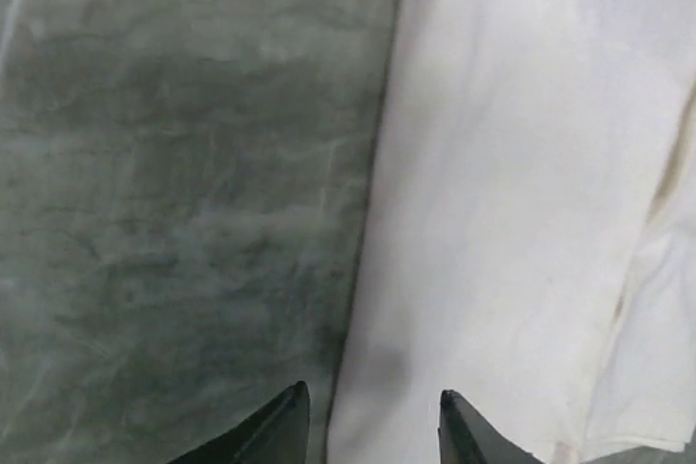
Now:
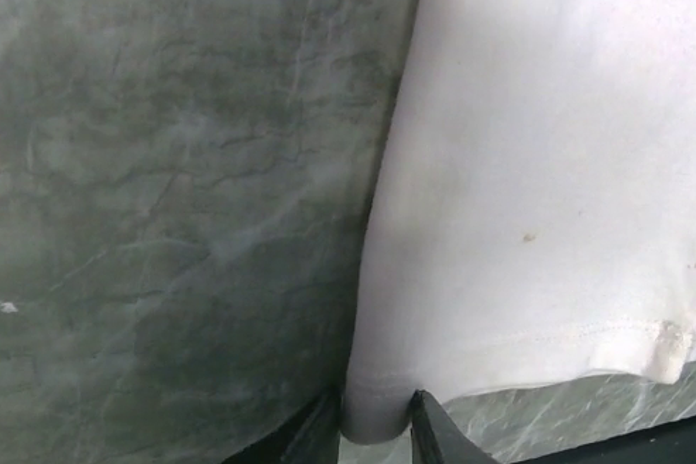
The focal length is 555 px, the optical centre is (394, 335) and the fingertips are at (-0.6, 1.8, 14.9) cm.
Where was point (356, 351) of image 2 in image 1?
out of view
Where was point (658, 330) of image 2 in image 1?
[553, 449]
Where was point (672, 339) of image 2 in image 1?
[564, 455]
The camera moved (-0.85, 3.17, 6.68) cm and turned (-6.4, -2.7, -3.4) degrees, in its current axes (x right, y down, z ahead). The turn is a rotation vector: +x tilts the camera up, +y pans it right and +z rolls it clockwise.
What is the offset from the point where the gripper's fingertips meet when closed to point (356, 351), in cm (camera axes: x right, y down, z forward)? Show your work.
Same point in image 1: out of view, so can't triangulate
Depth: about 14.2 cm
Right of the camera = (x - centre x) * depth / focal length = (356 - 394) * 14.2 / 555 = -1.0 cm
Down from the camera = (y - centre y) * depth / focal length = (351 - 335) * 14.2 / 555 = 0.4 cm
Offset = (right, down, depth) - fingertips = (-1.0, 0.4, 14.2) - (-0.6, 1.8, 14.9) = (-0.4, -1.4, -0.7) cm
Between the fingers? maybe
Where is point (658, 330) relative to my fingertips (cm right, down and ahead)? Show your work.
Same point in image 1: (553, 449)
Lens distortion: small
With the camera's turn undone = (553, 449) rotated by (6.4, 2.7, 3.4) degrees = (573, 397)
Shift in x = 573 - 658 = -85 px
Pixels from centre = 573 - 394 = 179 px
Depth = (focal length * move right - pixels from centre * move ahead) / shift = (555 * (-0.85) - 179 * 6.68) / (-85) = (-471.75 - 1195.72) / (-85) = -1667.47 / (-85) = 19.6 cm
Right of the camera = (x - centre x) * depth / focal length = (658 - 394) * 19.6 / 555 = 9.3 cm
Down from the camera = (y - centre y) * depth / focal length = (330 - 335) * 19.6 / 555 = -0.2 cm
Offset = (right, down, depth) - fingertips = (9.3, -0.2, 19.6) - (-0.6, 1.8, 14.9) = (9.9, -2.0, 4.7) cm
Between the fingers? no
